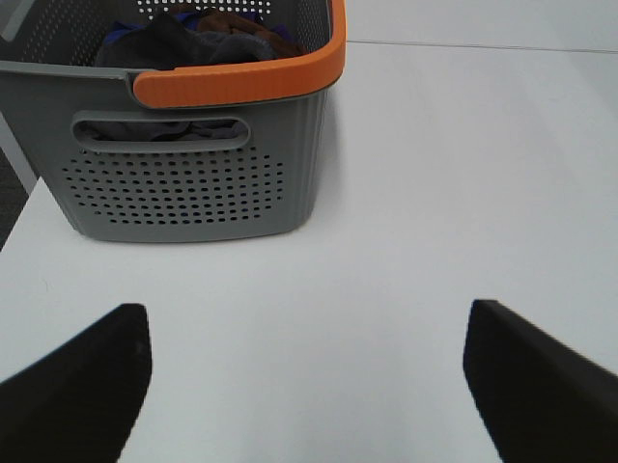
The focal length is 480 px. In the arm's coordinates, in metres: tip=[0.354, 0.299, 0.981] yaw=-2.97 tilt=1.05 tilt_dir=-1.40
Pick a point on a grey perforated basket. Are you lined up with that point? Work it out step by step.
Grey perforated basket: pixel (184, 193)
Going straight down, the gripper lands: below the picture
Gap right in the picture ≈ -0.091 m
Gap up in the picture ≈ 0.193 m
Picture right, in the arm's axes = (cos(yaw), sin(yaw)) = (cos(-2.97), sin(-2.97)) = (-0.985, -0.171)
Picture up, in the arm's axes = (-sin(yaw), cos(yaw)) = (0.171, -0.985)
Move = gap right · picture right + gap up · picture up = -0.091 · (-0.985, -0.171) + 0.193 · (0.171, -0.985) = (0.123, -0.175) m
New position = tip + move = (0.354, 0.299) + (0.123, -0.175) = (0.477, 0.124) m
Distance to move = √(0.123² + (-0.175)²) = 0.214 m
Lined up (within 0.02 m)? 0.214 ≥ 0.02, so no
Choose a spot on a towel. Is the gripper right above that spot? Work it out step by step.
Towel: pixel (165, 43)
Going straight down, the gripper lands: below the picture
Gap right in the picture ≈ -0.135 m
Gap up in the picture ≈ 0.370 m
Picture right, in the arm's axes = (cos(yaw), sin(yaw)) = (cos(-2.97), sin(-2.97)) = (-0.985, -0.171)
Picture up, in the arm's axes = (-sin(yaw), cos(yaw)) = (0.171, -0.985)
Move = gap right · picture right + gap up · picture up = -0.135 · (-0.985, -0.171) + 0.370 · (0.171, -0.985) = (0.196, -0.341) m
New position = tip + move = (0.354, 0.299) + (0.196, -0.341) = (0.550, -0.042) m
Distance to move = √(0.196² + (-0.341)²) = 0.393 m
Lined up (within 0.02 m)? 0.393 ≥ 0.02, so no
